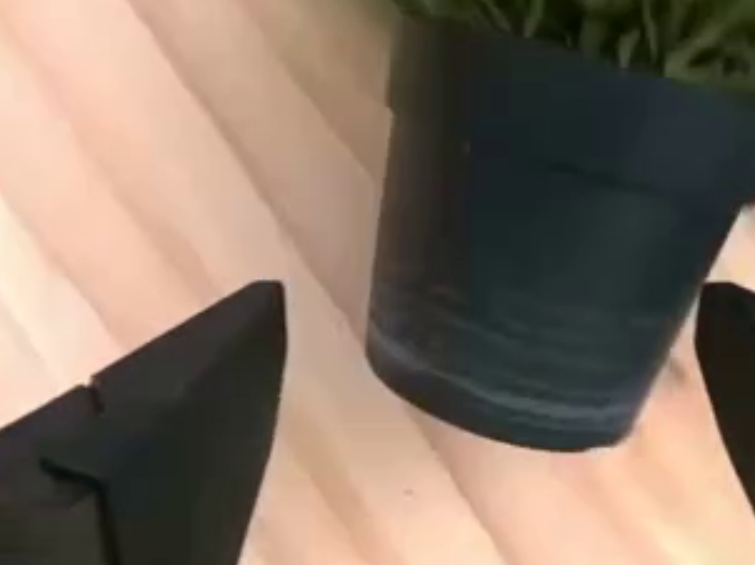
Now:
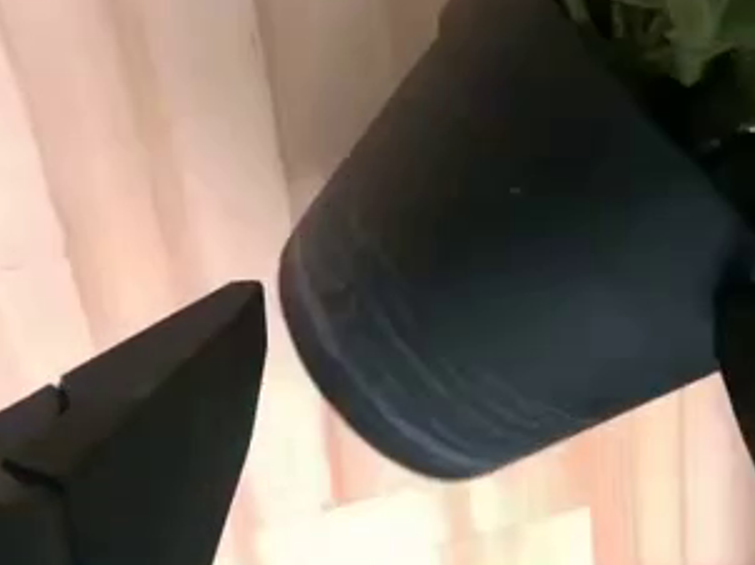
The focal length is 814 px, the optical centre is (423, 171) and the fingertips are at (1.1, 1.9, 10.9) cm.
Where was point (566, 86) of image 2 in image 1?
[484, 57]
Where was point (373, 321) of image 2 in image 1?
[436, 319]
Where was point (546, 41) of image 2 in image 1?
[454, 40]
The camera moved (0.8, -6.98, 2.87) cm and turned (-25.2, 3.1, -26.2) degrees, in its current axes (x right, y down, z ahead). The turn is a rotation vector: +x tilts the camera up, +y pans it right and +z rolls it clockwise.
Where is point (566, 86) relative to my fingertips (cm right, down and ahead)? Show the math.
In image 1: (484, 57)
Lens distortion: small
Without the rotation = (484, 57) rotated by (25.2, -3.1, 26.2) degrees = (589, -306)
Disparity in y = -306 − 86 = -392 px
Pixels from centre = -306 − 171 = -477 px
Depth = (focal length × move down − pixels from centre × move ahead) ÷ disparity = (814 × (-6.98) − (-477) × 2.87) ÷ (-392) = (-5681.72 − (-1368.99)) ÷ (-392) = -4312.73 ÷ (-392) = 11.0 cm
Right of the camera = (x − centre x) × depth ÷ focal length = (566 − 423) × 11.0 ÷ 814 = 1.9 cm
Down from the camera = (y − centre y) × depth ÷ focal length = (86 − 171) × 11.0 ÷ 814 = -1.1 cm
From the fingertips = (right, down, depth) − fingertips = (1.9, -1.1, 11.0) − (1.1, 1.9, 10.9) = (0.8, -3.0, 0.1) cm
If I closed now, would that point be between the fingertips? no
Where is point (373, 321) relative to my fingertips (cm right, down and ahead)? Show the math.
In image 1: (436, 319)
Lens distortion: small
Without the rotation = (436, 319) rotated by (25.2, -3.1, 26.2) degrees = (407, -53)
Disparity in y = -53 − 321 = -374 px
Pixels from centre = -53 − 171 = -224 px
Depth = (focal length × move down − pixels from centre × move ahead) ÷ disparity = (814 × (-6.98) − (-224) × 2.87) ÷ (-374) = (-5681.72 − (-642.88)) ÷ (-374) = -5038.84 ÷ (-374) = 13.5 cm
Right of the camera = (x − centre x) × depth ÷ focal length = (373 − 423) × 13.5 ÷ 814 = -0.8 cm
Down from the camera = (y − centre y) × depth ÷ focal length = (321 − 171) × 13.5 ÷ 814 = 2.5 cm
From the fingertips = (right, down, depth) − fingertips = (-0.8, 2.5, 13.5) − (1.1, 1.9, 10.9) = (-1.9, 0.6, 2.6) cm
If I closed now, would that point be between the fingertips? no
